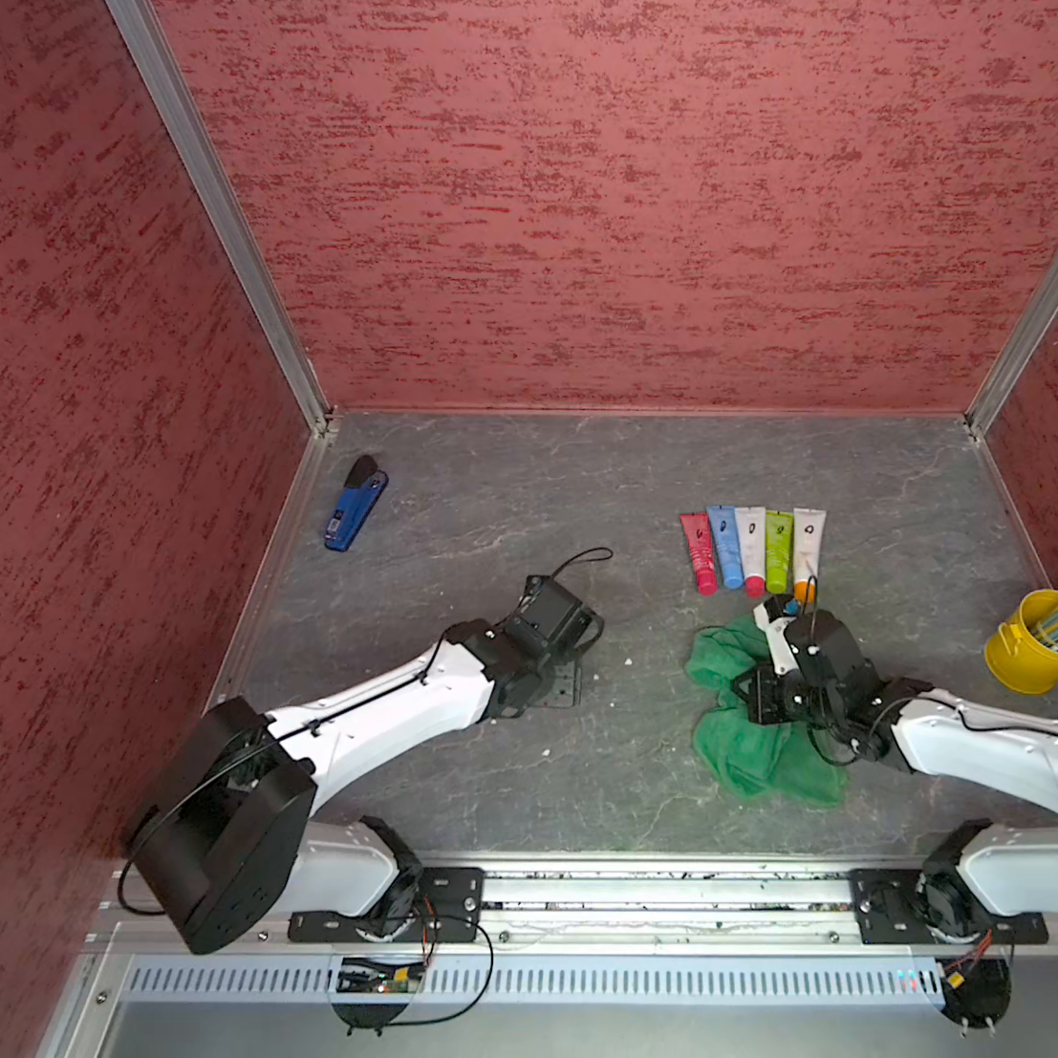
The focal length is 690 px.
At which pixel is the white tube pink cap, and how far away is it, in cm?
(751, 519), 107.6 cm
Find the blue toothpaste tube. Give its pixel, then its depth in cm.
(723, 516), 108.5 cm
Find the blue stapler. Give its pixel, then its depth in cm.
(366, 484), 113.2 cm
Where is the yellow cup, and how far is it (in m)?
(1014, 656), 0.869 m
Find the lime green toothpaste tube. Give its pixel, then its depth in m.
(779, 525), 1.071 m
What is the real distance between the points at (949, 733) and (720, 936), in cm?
36.3
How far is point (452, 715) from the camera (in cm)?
56.9
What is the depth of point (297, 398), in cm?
120.3
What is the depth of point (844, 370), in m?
1.189
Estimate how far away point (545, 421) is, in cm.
122.9
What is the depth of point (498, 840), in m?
0.801
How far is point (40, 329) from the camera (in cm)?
66.8
